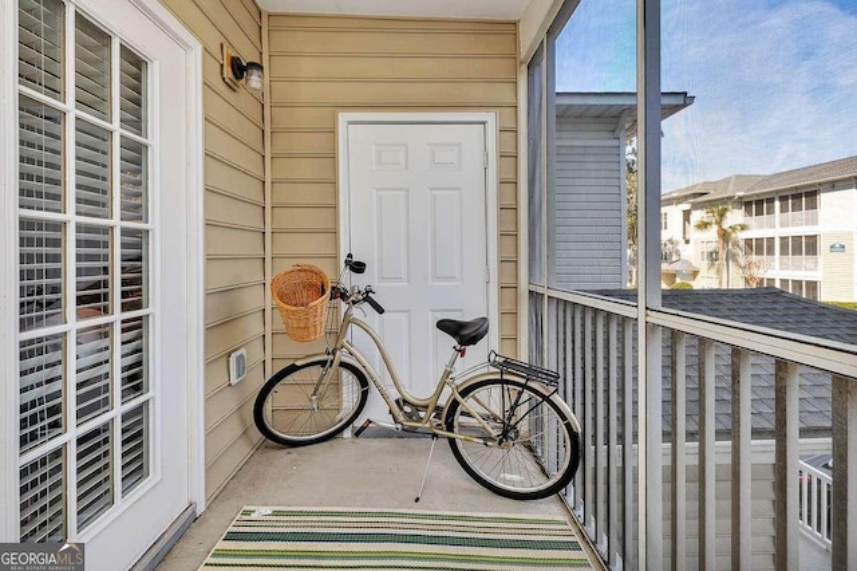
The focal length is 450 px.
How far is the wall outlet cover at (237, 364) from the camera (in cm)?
242.2
